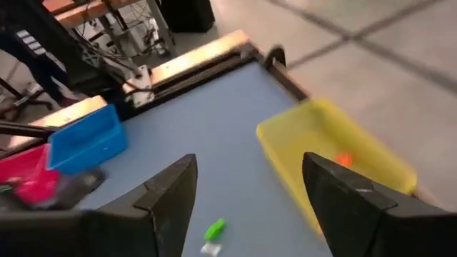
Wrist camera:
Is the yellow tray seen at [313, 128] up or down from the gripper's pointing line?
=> down
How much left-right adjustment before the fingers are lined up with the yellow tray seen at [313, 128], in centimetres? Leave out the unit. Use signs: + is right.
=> 14.4
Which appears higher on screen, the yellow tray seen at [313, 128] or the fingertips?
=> the yellow tray seen at [313, 128]
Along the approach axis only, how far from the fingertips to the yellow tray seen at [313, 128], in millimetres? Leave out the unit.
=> 298
